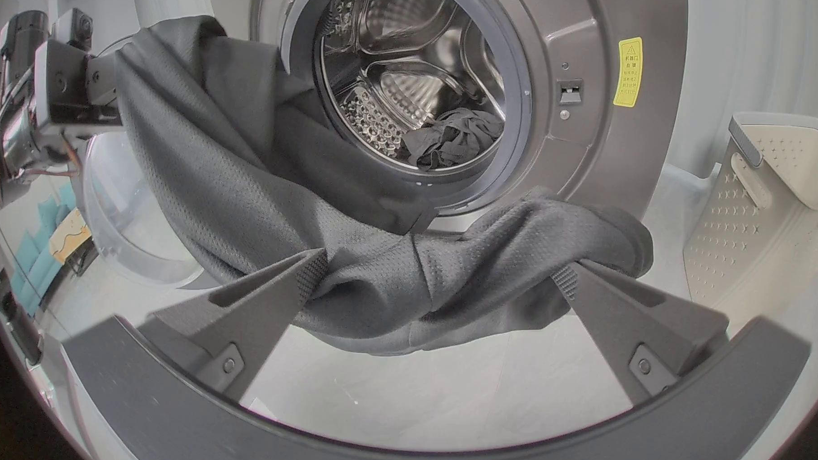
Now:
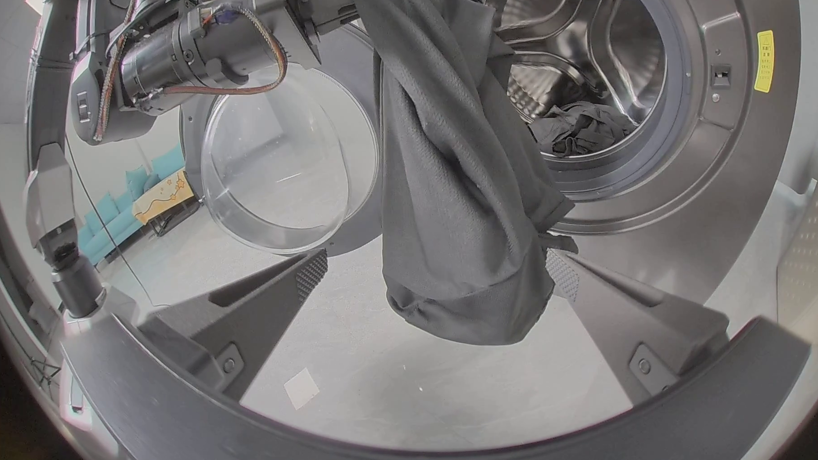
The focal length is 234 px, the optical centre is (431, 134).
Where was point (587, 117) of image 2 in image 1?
[453, 129]
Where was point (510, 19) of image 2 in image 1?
[390, 27]
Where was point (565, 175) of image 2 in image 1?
[434, 189]
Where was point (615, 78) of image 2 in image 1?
[493, 85]
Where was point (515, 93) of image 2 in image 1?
[402, 101]
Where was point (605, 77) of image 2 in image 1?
[483, 85]
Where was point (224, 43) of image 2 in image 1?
moved
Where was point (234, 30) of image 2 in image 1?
moved
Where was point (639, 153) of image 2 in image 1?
[489, 172]
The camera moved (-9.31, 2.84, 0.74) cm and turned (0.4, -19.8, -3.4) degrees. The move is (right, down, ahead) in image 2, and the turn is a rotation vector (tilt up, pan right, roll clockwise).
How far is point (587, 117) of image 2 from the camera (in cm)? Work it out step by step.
Same point in image 1: (453, 129)
Lens distortion: too large to triangulate
Depth by eye ≈ 36.1 cm
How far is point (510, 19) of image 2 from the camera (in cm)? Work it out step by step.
Same point in image 1: (390, 27)
Lens distortion: too large to triangulate
Depth by eye ≈ 52.2 cm
